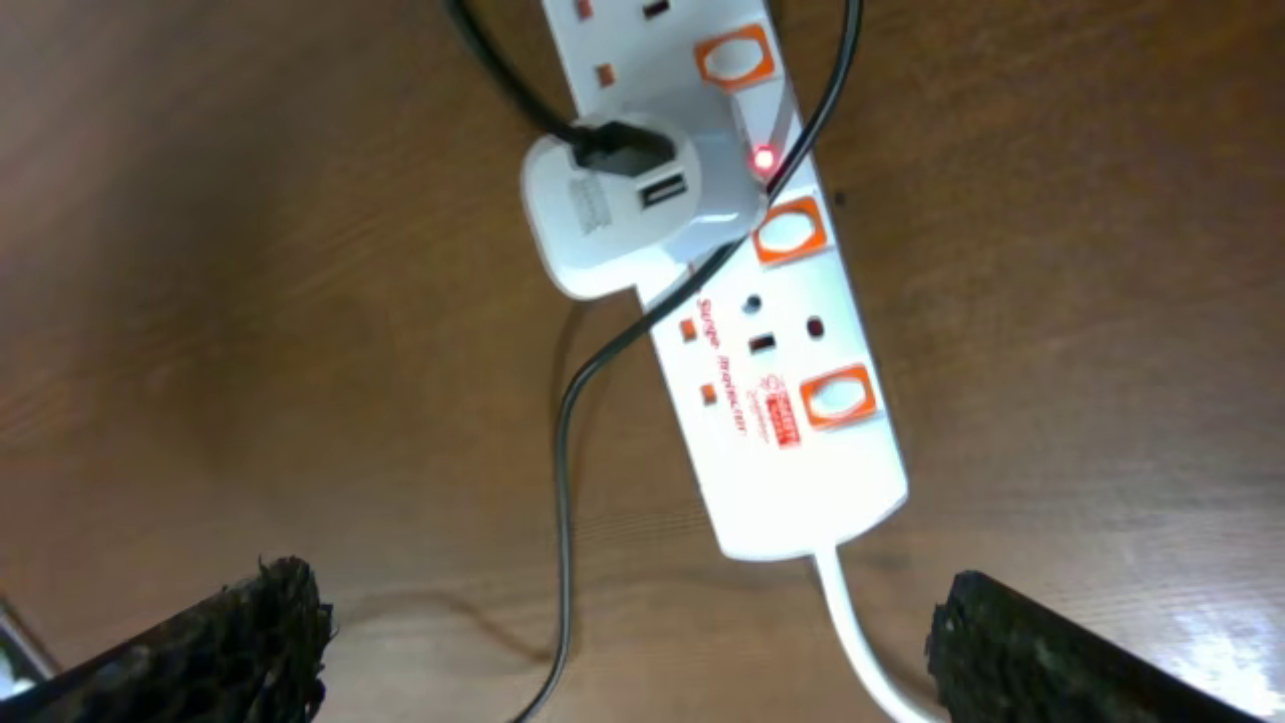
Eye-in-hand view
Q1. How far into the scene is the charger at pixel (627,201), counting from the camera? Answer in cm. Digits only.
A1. 17.9

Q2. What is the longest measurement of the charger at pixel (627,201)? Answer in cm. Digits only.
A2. 6.6

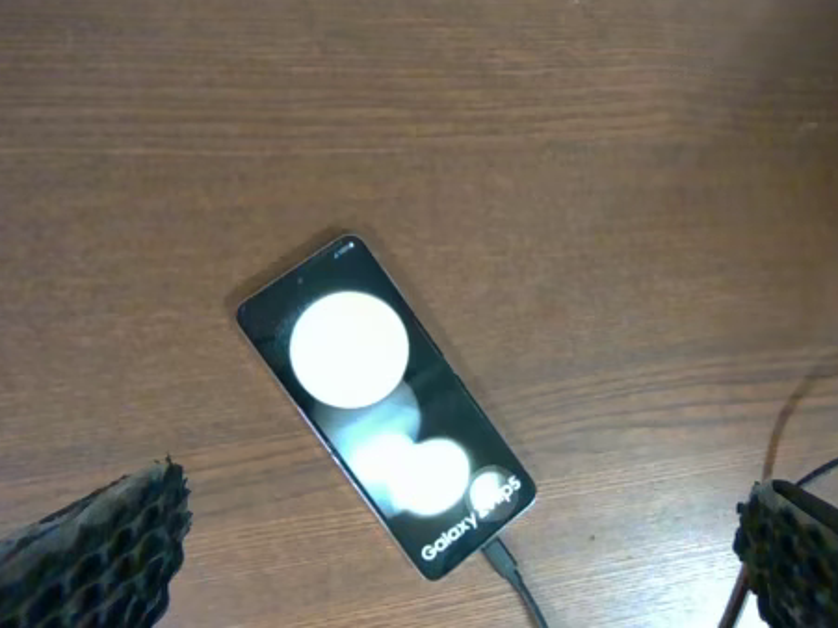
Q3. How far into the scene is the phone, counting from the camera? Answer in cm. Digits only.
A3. 29.2

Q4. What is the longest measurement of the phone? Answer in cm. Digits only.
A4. 16.3

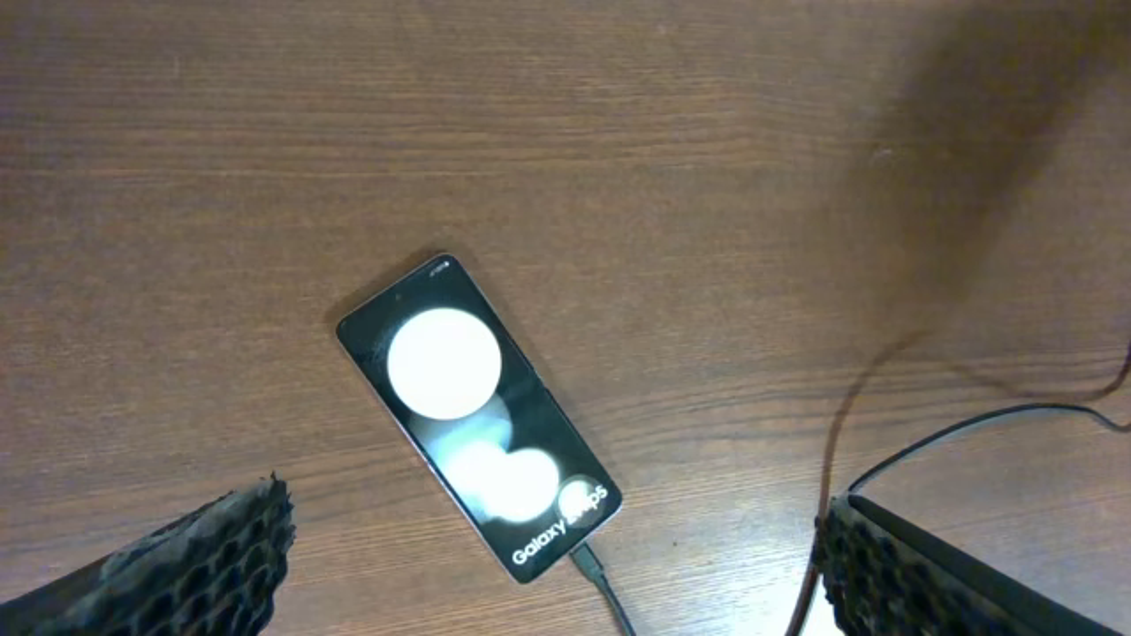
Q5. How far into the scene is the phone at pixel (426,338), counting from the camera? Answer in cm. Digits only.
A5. 28.9

